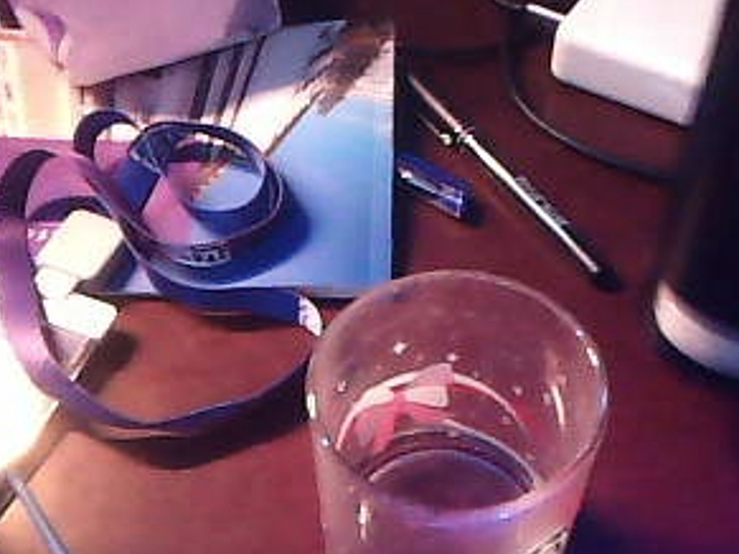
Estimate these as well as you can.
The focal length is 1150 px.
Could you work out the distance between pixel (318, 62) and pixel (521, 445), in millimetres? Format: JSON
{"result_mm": 215}
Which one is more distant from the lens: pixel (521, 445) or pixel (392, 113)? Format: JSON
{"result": "pixel (392, 113)"}
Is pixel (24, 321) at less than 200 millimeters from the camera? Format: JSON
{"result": false}
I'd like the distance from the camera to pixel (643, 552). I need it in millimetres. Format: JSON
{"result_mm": 365}
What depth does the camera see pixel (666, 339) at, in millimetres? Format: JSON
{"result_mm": 361}
